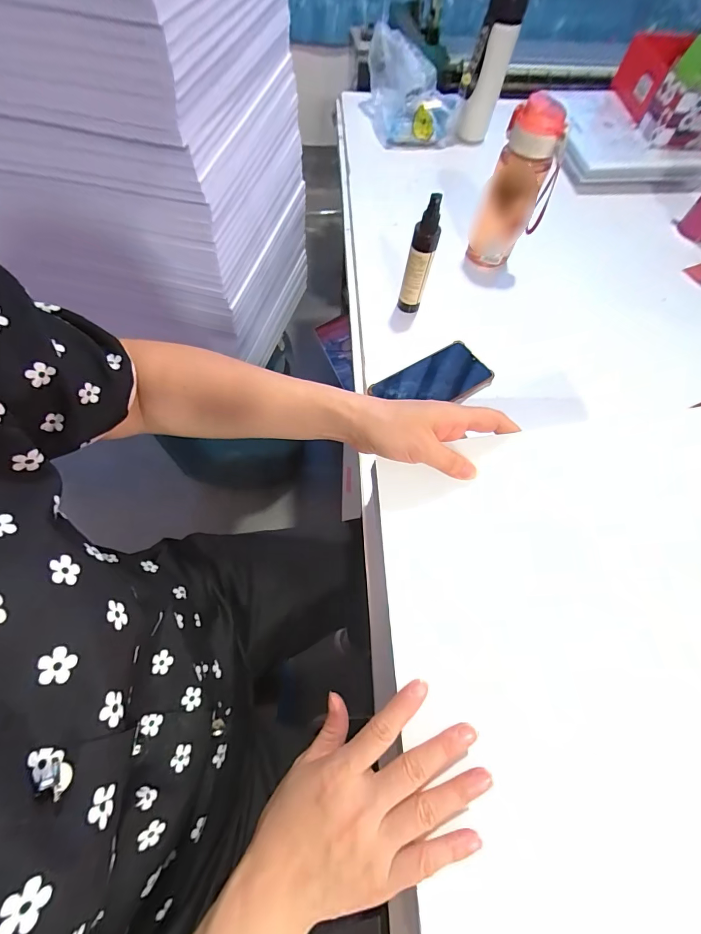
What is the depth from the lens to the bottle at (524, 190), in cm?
58.5
